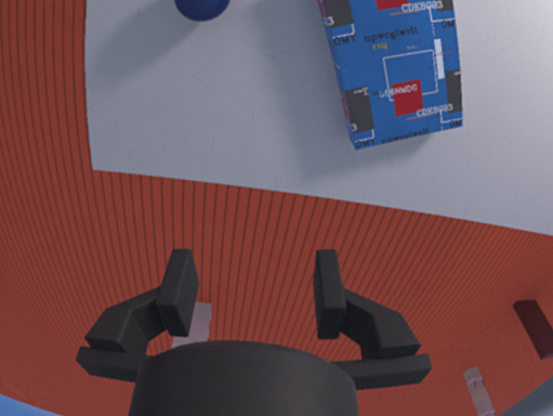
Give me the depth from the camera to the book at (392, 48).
about 30.4cm
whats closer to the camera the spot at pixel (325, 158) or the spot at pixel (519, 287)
the spot at pixel (325, 158)
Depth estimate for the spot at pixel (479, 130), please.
about 39.0cm
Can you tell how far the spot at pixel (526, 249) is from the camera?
about 151.9cm
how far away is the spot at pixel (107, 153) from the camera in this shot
about 39.9cm
